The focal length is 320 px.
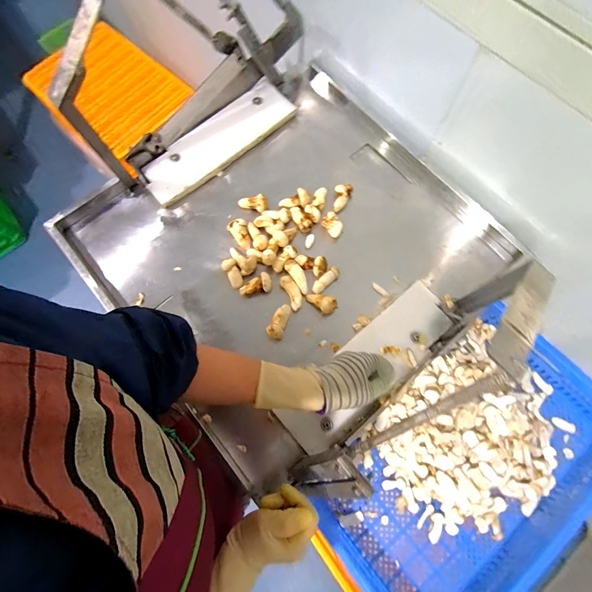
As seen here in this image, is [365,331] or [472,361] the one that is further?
[472,361]

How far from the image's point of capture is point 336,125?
0.63 meters

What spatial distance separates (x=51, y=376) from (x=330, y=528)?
67.0 centimetres

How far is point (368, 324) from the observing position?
0.52 meters

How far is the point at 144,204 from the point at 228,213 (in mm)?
152

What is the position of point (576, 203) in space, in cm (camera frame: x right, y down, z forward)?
(44.1, -14.4, 50.1)

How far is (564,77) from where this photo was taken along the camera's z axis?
0.46 meters

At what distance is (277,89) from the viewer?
2.095ft

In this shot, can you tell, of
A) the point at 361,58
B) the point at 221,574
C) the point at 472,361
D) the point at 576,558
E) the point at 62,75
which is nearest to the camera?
the point at 221,574

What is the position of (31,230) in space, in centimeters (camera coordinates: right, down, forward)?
(-108.2, -27.0, 132.4)

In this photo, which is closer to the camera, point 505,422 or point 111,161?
point 111,161

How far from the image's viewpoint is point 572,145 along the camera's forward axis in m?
0.47

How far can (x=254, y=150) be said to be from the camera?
24.41 inches

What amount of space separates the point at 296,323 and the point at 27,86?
1495mm

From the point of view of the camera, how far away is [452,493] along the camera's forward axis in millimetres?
636

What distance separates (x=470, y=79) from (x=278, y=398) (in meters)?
0.51

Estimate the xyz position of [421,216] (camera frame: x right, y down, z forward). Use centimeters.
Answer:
(22.8, -14.3, 57.9)

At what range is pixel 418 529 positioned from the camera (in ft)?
2.08

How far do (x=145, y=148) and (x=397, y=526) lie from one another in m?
0.87

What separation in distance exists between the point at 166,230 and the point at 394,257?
410mm

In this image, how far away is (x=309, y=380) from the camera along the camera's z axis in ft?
1.29

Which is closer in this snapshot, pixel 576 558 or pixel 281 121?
pixel 281 121

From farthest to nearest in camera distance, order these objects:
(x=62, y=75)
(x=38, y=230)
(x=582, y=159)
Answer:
1. (x=38, y=230)
2. (x=582, y=159)
3. (x=62, y=75)
